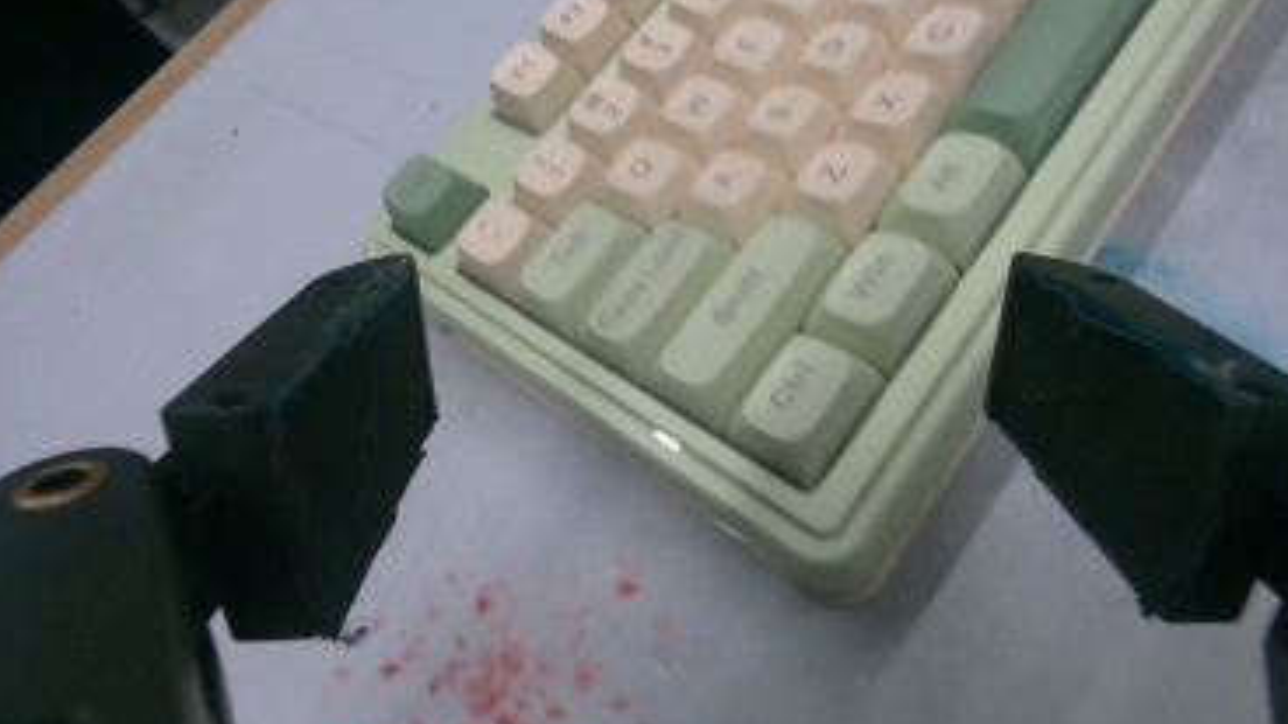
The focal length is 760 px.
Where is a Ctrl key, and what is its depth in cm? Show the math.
Location: (803, 410)
Edges: (767, 462), (841, 351)
Size in pixels = √((841 − 767)² + (462 − 351)²) = 133 px
Actual size ≈ 2.1 cm
Distance = focal length × actual size ÷ size in pixels = 760 × 2.1 ÷ 133 = 12.0 cm
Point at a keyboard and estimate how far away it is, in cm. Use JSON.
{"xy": [803, 117], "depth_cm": 15.0}
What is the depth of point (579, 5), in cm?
18.5
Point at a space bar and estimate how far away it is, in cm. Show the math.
Location: (1034, 82)
Edges: (1038, 4), (1112, 56)
Size in pixels = √((1112 − 1038)² + (56 − 4)²) = 90 px
Actual size ≈ 1.7 cm
Distance = focal length × actual size ÷ size in pixels = 760 × 1.7 ÷ 90 = 14.4 cm
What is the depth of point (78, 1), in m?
1.285
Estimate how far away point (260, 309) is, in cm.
23.8
